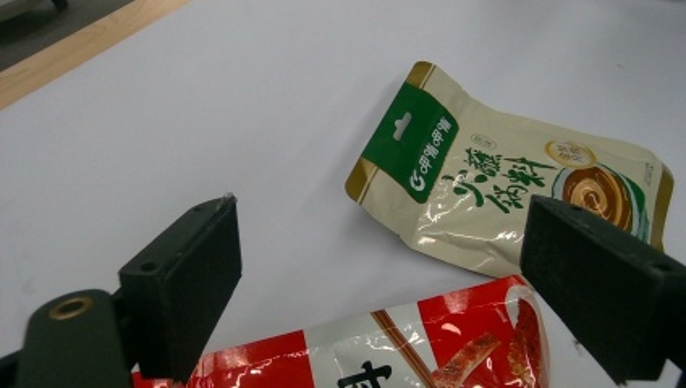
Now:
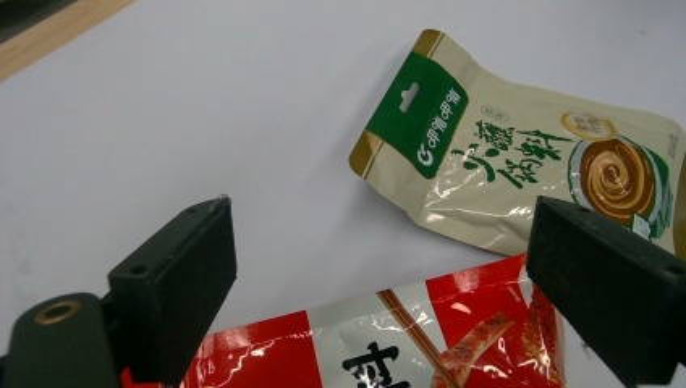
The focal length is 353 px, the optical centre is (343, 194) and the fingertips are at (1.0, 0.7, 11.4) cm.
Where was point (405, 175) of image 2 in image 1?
[399, 200]
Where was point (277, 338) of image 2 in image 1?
[274, 357]
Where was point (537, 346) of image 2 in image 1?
[523, 366]
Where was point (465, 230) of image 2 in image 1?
[455, 253]
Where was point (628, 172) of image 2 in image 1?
[607, 198]
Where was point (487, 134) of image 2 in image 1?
[476, 161]
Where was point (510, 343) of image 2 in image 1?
[497, 362]
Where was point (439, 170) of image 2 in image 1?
[430, 195]
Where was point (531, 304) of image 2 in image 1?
[517, 325]
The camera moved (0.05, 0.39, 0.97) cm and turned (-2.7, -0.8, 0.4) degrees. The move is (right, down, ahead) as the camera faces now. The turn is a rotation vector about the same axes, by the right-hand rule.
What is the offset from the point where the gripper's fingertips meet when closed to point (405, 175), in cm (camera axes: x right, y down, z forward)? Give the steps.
In image 1: (399, 200)
Lens distortion: small
With the camera's turn undone = (399, 200) rotated by (2.7, 0.8, -0.4) degrees = (404, 183)
Parallax in y = 183 - 175 = 8 px, too small to triangulate
Estimated depth: about 18.6 cm
Right of the camera = (x - centre x) * depth / focal length = (405 - 343) * 18.6 / 353 = 3.3 cm
Down from the camera = (y - centre y) * depth / focal length = (175 - 194) * 18.6 / 353 = -1.0 cm
Offset = (right, down, depth) - fingertips = (3.3, -1.0, 18.6) - (1.0, 0.7, 11.4) = (2.3, -1.7, 7.2) cm
Between the fingers? no
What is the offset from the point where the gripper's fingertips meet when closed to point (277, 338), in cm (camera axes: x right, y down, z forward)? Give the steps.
In image 1: (274, 357)
Lens distortion: small
With the camera's turn undone = (274, 357) rotated by (2.7, 0.8, -0.4) degrees = (282, 337)
Parallax in x = 282 - 277 = 5 px, too small to triangulate
Estimated depth: about 16.3 cm
Right of the camera = (x - centre x) * depth / focal length = (277 - 343) * 16.3 / 353 = -3.0 cm
Down from the camera = (y - centre y) * depth / focal length = (338 - 194) * 16.3 / 353 = 6.6 cm
Offset = (right, down, depth) - fingertips = (-3.0, 6.6, 16.3) - (1.0, 0.7, 11.4) = (-4.0, 5.9, 4.9) cm
Between the fingers? no
